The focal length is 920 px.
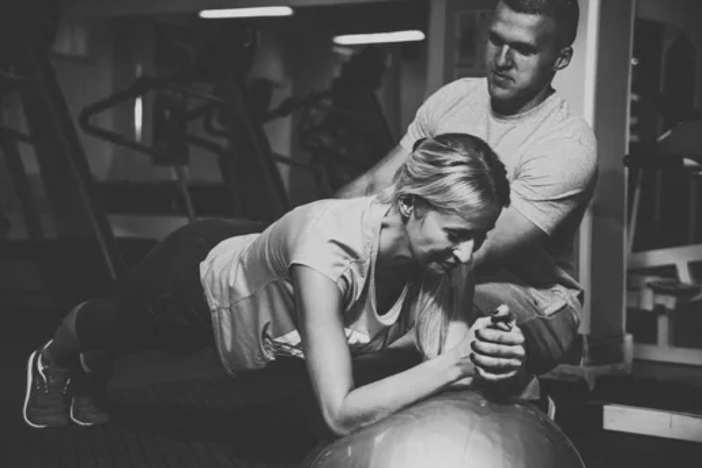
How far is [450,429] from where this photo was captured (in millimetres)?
1334

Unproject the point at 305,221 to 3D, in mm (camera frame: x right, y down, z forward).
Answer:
(-77, -22, 1554)

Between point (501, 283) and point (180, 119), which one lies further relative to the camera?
point (180, 119)

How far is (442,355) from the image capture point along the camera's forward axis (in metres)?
1.42

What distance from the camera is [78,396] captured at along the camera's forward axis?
238 centimetres

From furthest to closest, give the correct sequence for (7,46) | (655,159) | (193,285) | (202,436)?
(7,46) > (655,159) > (202,436) > (193,285)

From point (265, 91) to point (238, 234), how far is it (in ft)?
12.4

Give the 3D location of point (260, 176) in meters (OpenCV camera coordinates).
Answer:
(-0.46, -0.29, 4.69)

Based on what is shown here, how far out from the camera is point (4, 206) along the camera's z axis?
269 inches

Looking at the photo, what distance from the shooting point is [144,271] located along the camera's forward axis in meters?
2.05

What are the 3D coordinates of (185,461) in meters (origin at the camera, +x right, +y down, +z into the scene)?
(-0.37, 0.51, 2.07)

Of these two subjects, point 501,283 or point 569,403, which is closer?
point 501,283

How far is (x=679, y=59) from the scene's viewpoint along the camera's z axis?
17.2 ft

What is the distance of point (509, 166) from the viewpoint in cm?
208

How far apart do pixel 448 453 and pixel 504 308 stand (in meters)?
0.22

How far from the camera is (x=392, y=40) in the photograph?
20.9 feet

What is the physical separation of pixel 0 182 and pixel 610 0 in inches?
200

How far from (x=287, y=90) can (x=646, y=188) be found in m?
2.68

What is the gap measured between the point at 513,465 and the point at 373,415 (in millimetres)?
218

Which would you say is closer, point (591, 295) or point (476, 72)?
point (591, 295)

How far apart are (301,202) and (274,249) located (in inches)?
198

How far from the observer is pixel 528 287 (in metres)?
2.09

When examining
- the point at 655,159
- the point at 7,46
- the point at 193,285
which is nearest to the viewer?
the point at 193,285
